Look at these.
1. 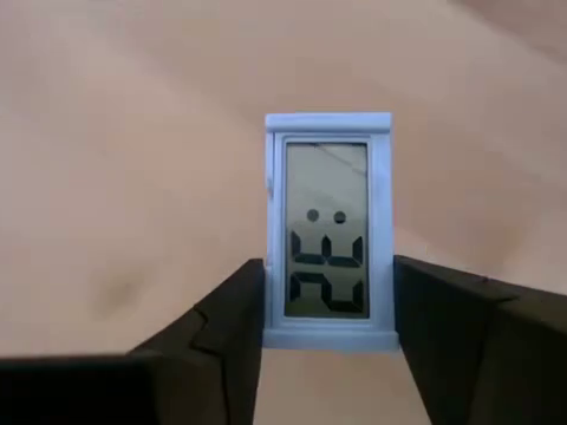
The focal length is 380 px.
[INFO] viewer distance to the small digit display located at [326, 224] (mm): 100
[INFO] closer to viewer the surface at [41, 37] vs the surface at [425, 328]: surface at [425, 328]
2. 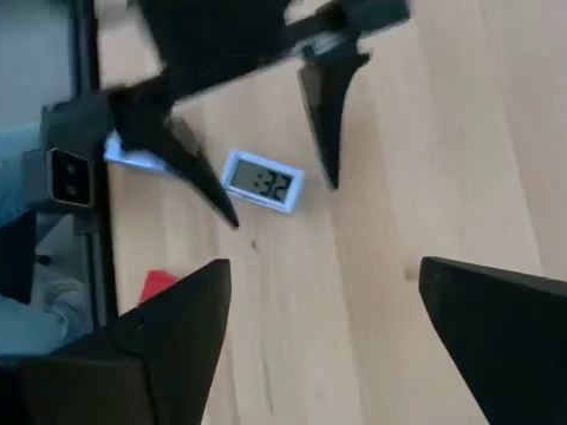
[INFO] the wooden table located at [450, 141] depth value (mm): 287
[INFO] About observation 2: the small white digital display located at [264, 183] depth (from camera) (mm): 301
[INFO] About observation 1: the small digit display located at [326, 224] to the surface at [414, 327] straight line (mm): 33
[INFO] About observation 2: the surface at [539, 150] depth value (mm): 274
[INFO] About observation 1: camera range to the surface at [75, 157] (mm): 166
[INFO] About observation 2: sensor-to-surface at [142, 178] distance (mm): 336
